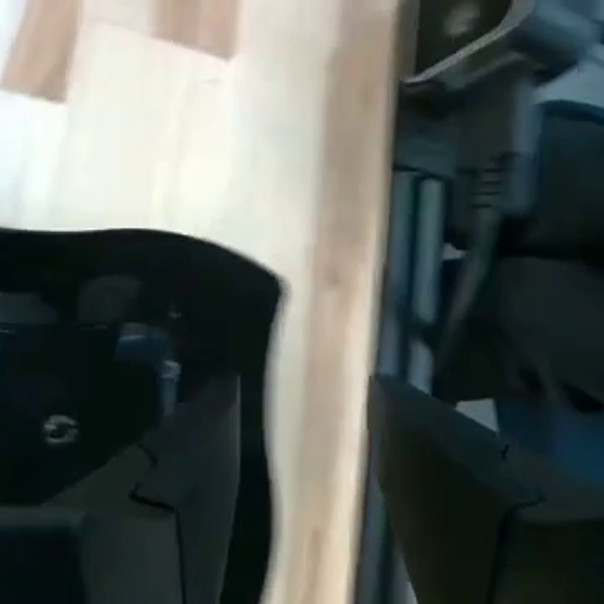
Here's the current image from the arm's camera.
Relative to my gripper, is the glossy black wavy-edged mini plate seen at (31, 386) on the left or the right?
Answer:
To grasp the glossy black wavy-edged mini plate seen at (31, 386), the jaws have to slide left.
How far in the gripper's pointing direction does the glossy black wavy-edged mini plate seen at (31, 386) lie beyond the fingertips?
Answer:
The fingertips would come level with the glossy black wavy-edged mini plate seen at (31, 386) after a forward move of 0.9 centimeters.
